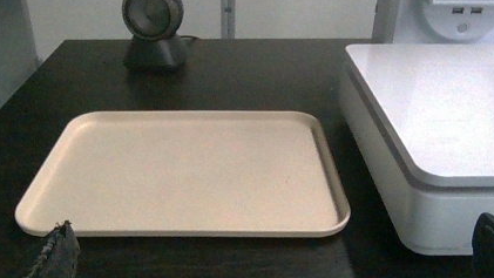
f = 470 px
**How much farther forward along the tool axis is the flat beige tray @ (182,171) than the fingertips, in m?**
Around 0.337 m to go.

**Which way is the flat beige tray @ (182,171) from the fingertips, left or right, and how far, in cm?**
That's 5.6 cm to the left.

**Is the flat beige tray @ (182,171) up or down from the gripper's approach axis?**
The gripper should go down.

